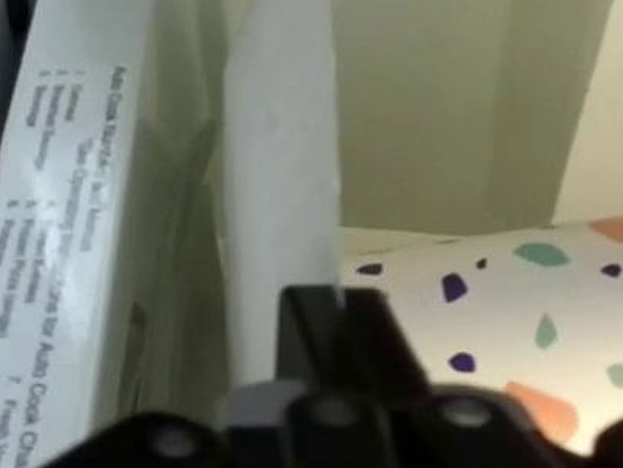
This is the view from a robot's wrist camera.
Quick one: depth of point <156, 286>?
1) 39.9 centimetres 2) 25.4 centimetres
2
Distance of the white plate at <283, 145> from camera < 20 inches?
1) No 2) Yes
2
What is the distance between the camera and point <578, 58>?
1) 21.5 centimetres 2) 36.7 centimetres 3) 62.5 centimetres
2
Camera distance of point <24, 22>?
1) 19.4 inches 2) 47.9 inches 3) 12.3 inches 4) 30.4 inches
3
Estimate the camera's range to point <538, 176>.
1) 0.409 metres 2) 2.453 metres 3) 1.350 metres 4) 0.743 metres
1
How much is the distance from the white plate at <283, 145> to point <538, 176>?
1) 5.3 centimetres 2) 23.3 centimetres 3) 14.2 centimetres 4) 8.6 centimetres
2
